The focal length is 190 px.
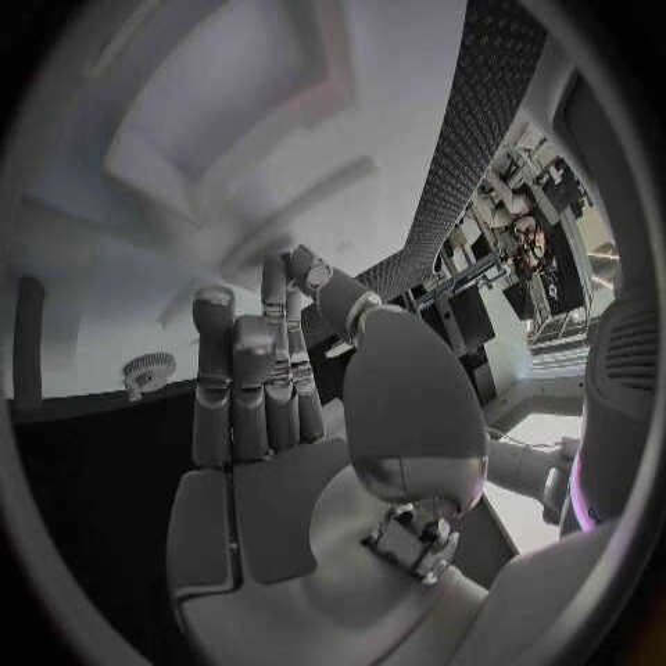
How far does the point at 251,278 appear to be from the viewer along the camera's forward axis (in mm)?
129

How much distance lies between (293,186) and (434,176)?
0.135 m

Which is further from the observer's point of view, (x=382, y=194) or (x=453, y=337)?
(x=453, y=337)

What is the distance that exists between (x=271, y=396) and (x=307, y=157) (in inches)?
3.87

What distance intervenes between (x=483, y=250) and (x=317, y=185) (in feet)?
4.909

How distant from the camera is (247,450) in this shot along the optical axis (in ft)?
0.259

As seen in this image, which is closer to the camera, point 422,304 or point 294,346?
point 294,346

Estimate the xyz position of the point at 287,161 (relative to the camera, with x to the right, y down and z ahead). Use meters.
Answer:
(-0.018, -0.063, 0.071)

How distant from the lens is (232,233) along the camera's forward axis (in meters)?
0.092

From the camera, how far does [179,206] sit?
6.0 cm

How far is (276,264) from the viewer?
0.371 feet

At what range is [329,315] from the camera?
95mm

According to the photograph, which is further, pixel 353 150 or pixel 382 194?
pixel 382 194

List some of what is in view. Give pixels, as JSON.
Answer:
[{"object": "toothed disc", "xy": [144, 372]}]

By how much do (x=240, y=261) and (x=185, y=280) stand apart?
40 millimetres

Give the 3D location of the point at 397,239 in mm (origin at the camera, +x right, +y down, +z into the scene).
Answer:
(84, -90, 205)

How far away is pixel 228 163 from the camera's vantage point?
2.29 inches

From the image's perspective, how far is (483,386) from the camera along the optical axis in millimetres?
2630
